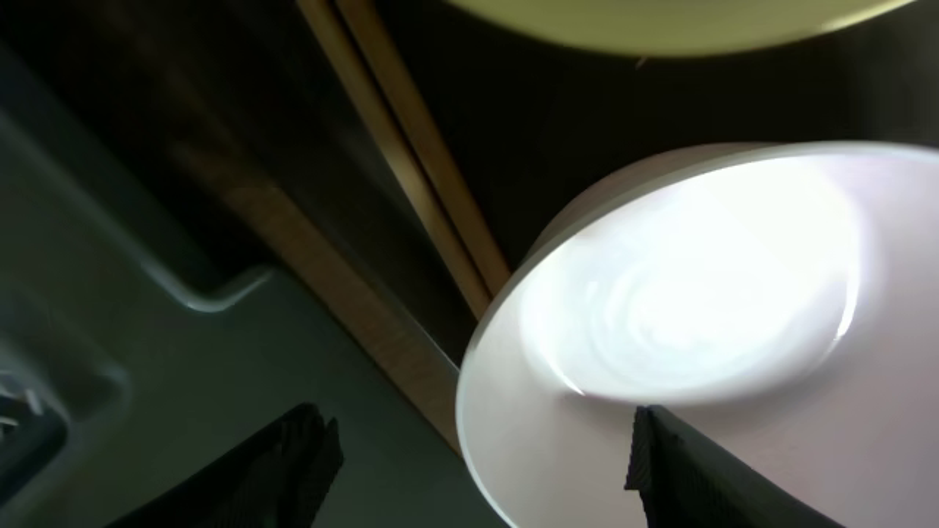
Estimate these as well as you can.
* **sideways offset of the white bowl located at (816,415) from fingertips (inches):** right: 3.9
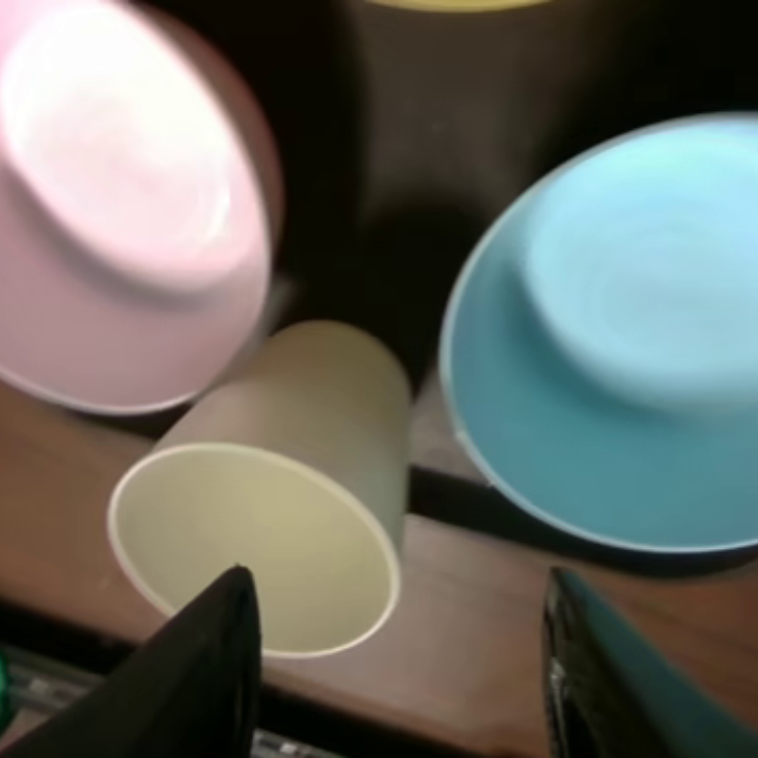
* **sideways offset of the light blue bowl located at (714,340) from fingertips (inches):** right: 3.8
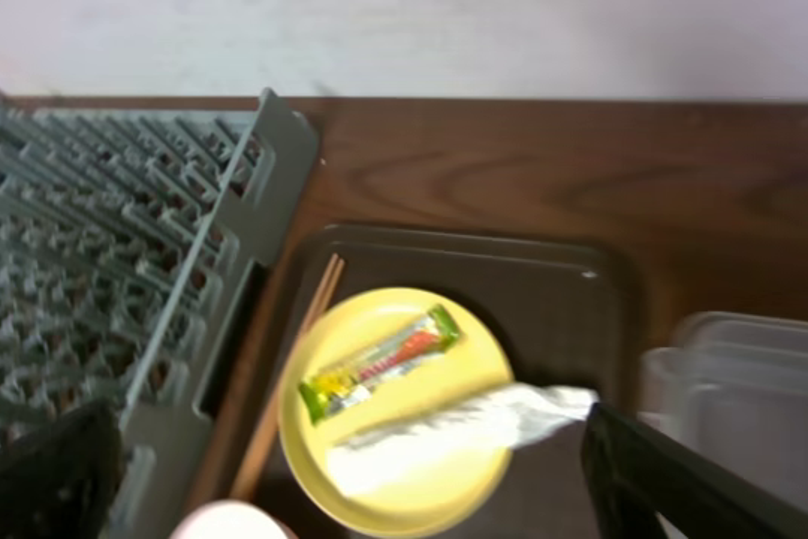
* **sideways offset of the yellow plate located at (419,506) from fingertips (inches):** right: 2.1
